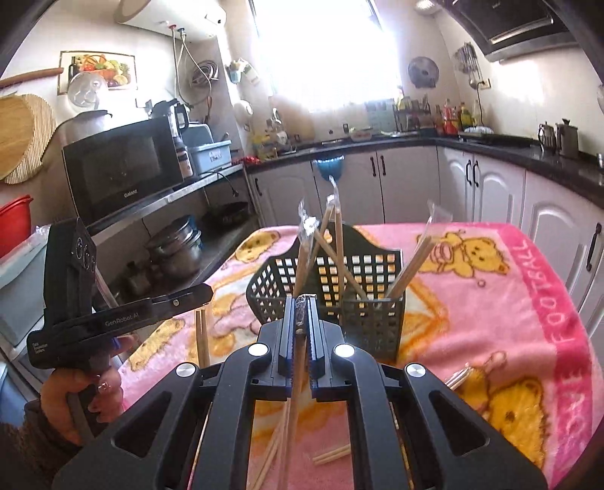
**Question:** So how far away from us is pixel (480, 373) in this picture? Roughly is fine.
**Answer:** The camera is 0.18 m from pixel (480, 373).

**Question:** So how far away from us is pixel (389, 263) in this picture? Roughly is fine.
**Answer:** The camera is 0.27 m from pixel (389, 263).

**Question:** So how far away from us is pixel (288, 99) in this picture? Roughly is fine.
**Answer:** The camera is 1.67 m from pixel (288, 99).

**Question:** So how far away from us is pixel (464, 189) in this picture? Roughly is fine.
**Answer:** The camera is 0.97 m from pixel (464, 189).

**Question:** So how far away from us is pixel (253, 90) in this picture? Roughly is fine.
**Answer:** The camera is 1.66 m from pixel (253, 90).

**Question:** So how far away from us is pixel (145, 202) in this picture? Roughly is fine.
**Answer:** The camera is 0.67 m from pixel (145, 202).

